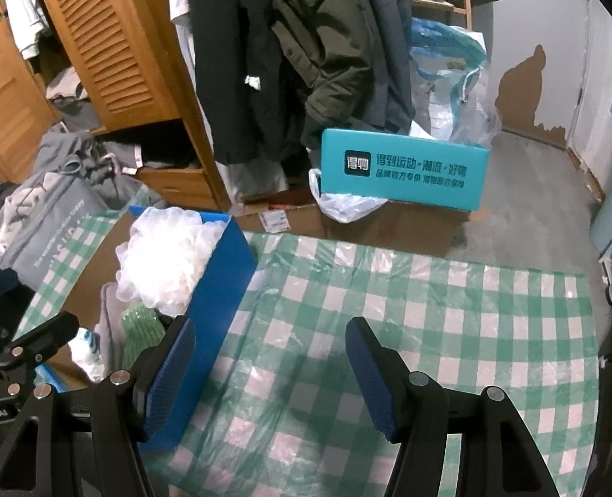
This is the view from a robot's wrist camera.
1. Do you think pixel (240, 182) or pixel (101, 294) is closer to the camera?
Looks like pixel (101, 294).
2. please estimate depth for pixel (179, 257)
Round it.
Somewhere near 12 in.
3. Say which is nearer to the lens: pixel (266, 465) or pixel (458, 257).
It's pixel (266, 465).
4. Is pixel (463, 239) farther from the camera than pixel (272, 477), or is it the other way around?
That would be pixel (463, 239).
5. What's the as-the-crow-flies distance from pixel (458, 257) to pixel (240, 182)? Round it.
Around 29 in.
